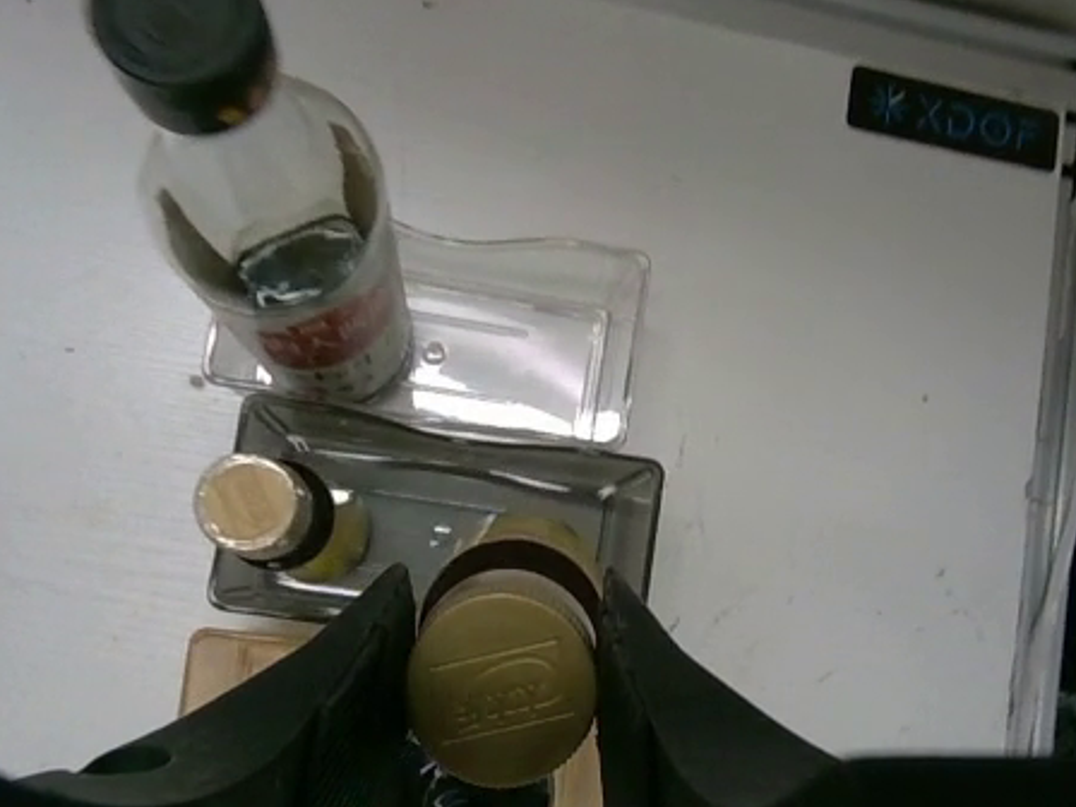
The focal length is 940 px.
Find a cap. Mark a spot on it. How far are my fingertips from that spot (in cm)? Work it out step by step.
Where the fingertips would meet: at (506, 589), depth ≈ 14.9 cm
Cap: at (174, 3), depth ≈ 16.9 cm
Forward = object depth - fingertip depth = 16.9 - 14.9 = 2.0 cm
Right of the fingertips ≈ -6.1 cm
Down from the fingertips ≈ -10.4 cm
Straight-line distance = √(forward² + right² + down²) = √(2.0² + (-6.1)² + (-10.4)²) = 12.2 cm
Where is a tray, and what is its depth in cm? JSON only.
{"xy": [527, 320], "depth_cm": 42.8}
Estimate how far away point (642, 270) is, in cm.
43.7
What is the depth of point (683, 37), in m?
0.45
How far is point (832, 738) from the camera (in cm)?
42.5
